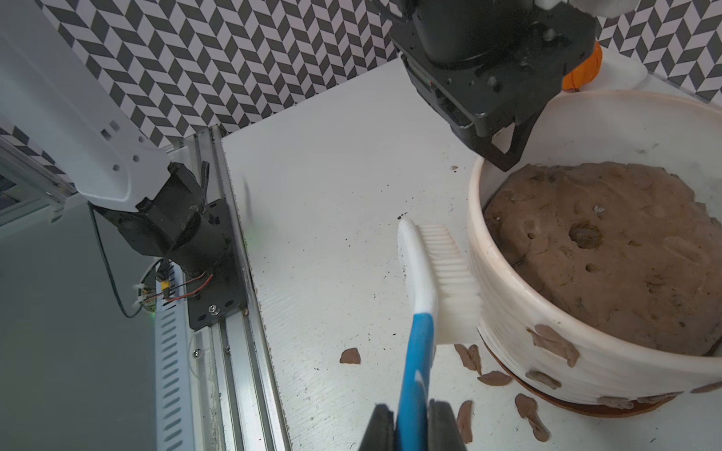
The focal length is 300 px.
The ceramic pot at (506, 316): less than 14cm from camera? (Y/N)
N.
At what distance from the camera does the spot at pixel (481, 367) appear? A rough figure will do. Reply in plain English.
Somewhere near 28cm.
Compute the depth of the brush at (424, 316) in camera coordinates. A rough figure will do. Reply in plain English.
Depth: 10cm.
